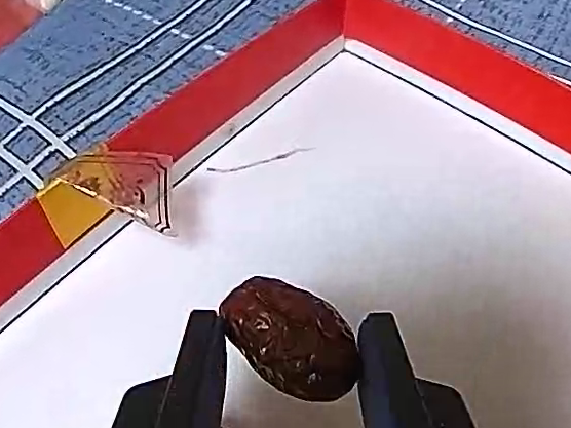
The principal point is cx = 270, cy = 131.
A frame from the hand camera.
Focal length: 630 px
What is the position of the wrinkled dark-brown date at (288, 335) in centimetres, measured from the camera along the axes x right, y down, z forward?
0.2, 3.0, 11.4
